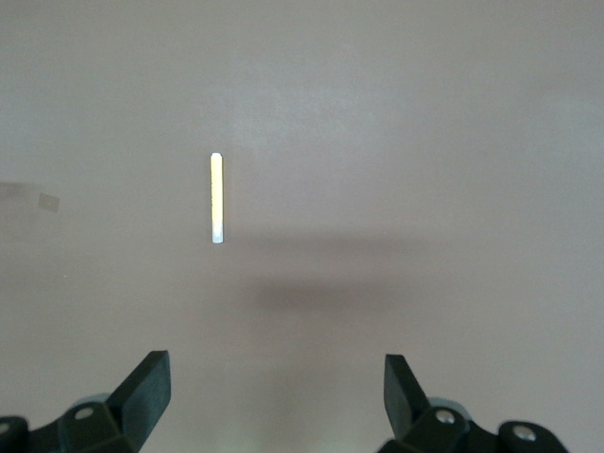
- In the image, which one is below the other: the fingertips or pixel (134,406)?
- In the image, pixel (134,406) is below the fingertips.
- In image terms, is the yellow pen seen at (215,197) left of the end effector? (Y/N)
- Y
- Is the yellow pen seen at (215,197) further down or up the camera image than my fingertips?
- In the camera image, the yellow pen seen at (215,197) appears further up.
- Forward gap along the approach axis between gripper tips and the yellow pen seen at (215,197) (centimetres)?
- 39.0 cm in the pointing direction.
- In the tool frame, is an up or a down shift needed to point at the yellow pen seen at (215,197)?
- Shift up.
